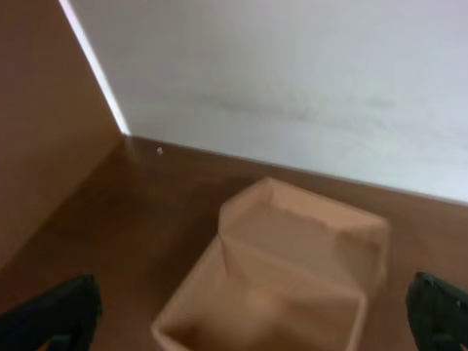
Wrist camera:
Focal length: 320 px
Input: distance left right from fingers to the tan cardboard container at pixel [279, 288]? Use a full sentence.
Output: The off-center distance of the tan cardboard container at pixel [279, 288] from the gripper centerline is 3.1 cm right.
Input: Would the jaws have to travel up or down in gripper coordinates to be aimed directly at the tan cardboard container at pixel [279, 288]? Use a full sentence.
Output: To aim directly at the tan cardboard container at pixel [279, 288], the end effector must shift, in its own frame, down.
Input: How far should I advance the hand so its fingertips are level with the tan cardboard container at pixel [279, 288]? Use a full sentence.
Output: The forward offset of the tan cardboard container at pixel [279, 288] from the gripper's fingertips along the gripper's pointing direction is 24.8 cm.
